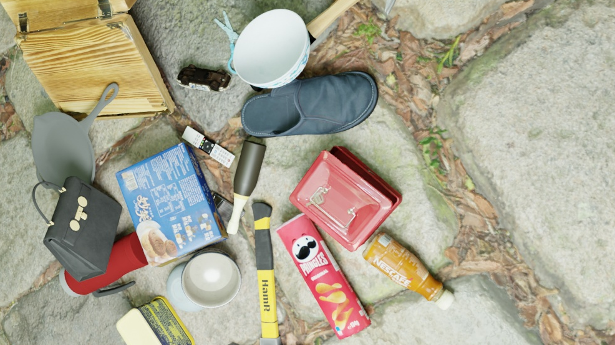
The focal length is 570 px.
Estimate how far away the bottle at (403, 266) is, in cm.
98.8
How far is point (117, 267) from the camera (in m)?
1.19
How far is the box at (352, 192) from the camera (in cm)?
101.7
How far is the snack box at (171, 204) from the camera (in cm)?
113.1
